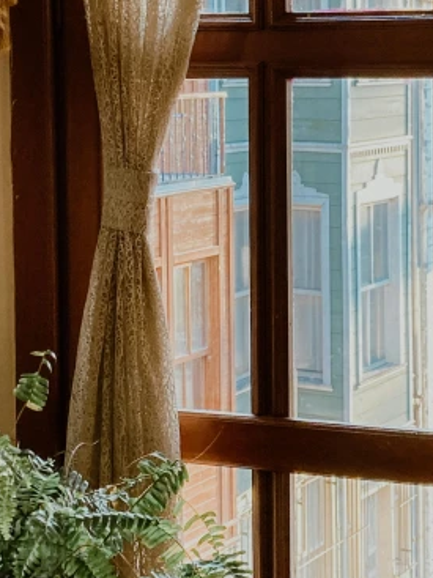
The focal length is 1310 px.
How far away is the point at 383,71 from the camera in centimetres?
188

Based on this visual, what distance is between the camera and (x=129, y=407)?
76.0 inches

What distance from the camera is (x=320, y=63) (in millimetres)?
1913

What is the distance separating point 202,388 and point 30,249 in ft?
1.17

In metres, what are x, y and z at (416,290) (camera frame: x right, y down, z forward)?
(0.29, 0.00, 1.93)

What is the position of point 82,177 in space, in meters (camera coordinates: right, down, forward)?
(-0.21, -0.18, 2.09)

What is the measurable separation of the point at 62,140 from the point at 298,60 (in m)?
0.42

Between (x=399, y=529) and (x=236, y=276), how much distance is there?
452mm

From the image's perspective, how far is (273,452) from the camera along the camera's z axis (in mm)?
2009

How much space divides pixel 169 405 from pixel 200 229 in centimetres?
29

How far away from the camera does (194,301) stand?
2068 mm

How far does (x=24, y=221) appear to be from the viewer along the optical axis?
211 centimetres

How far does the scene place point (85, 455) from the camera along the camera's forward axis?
1.97 metres

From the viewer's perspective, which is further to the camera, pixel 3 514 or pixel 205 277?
pixel 205 277

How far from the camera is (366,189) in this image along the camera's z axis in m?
1.93

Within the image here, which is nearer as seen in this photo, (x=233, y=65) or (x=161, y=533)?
(x=161, y=533)

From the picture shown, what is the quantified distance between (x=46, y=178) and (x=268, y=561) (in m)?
0.69

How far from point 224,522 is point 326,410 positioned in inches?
10.1

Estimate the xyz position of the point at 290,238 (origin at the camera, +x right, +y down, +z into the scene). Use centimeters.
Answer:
(11, -8, 199)

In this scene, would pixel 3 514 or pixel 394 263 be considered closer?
pixel 3 514

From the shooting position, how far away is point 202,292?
206 cm
